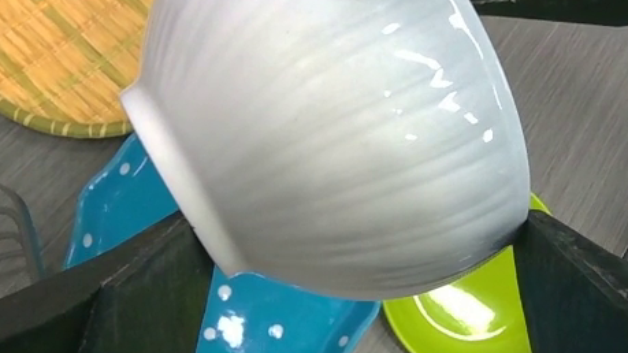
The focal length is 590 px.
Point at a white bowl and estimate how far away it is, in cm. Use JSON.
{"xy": [318, 101], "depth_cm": 10.9}
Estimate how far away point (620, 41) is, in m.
0.542
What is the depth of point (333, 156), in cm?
11.1
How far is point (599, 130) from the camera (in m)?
0.507
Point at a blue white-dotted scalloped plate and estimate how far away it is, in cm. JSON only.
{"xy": [281, 334], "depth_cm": 38.1}
